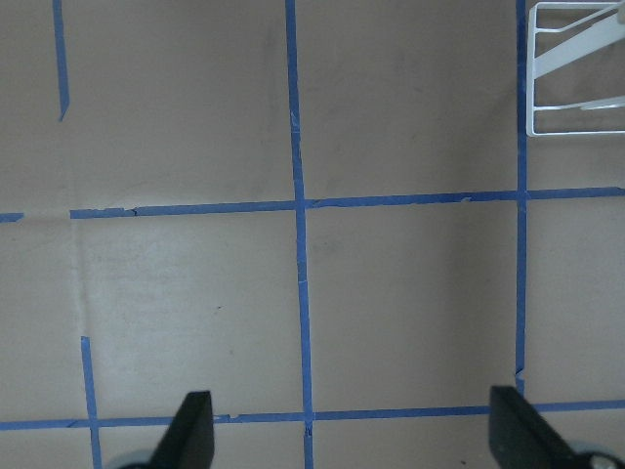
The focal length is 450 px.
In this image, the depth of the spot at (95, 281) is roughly 50 centimetres.
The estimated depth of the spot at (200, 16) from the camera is 47 centimetres.
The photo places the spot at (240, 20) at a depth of 47 centimetres.
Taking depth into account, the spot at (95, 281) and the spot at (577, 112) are 55 centimetres apart.
